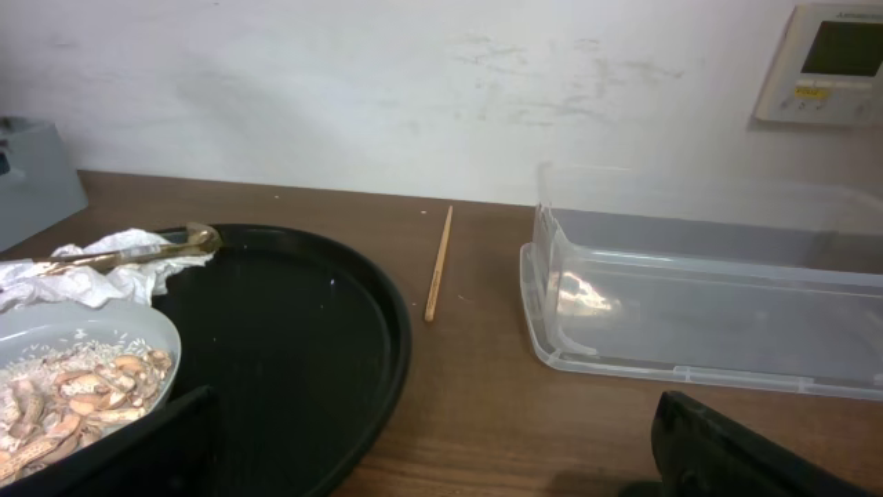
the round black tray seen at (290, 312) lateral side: Left.
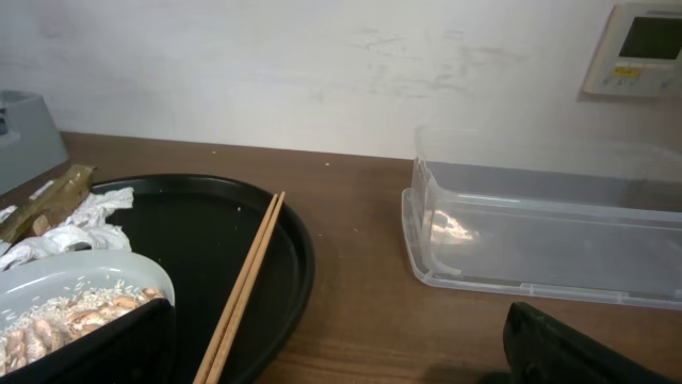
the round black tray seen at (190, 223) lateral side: Left.
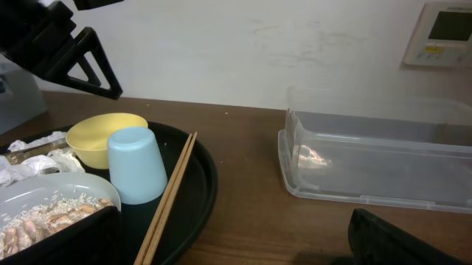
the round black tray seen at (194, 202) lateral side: Left.
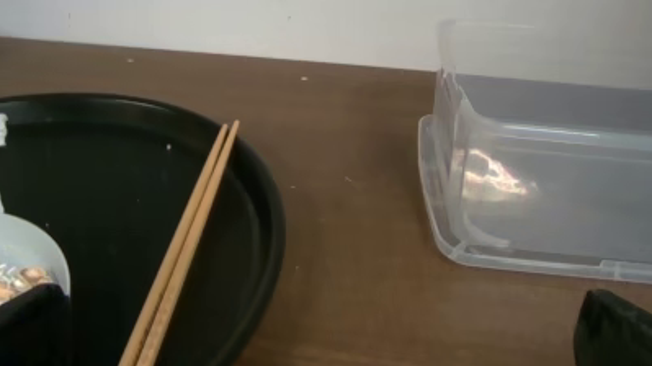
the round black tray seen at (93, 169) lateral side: Left.
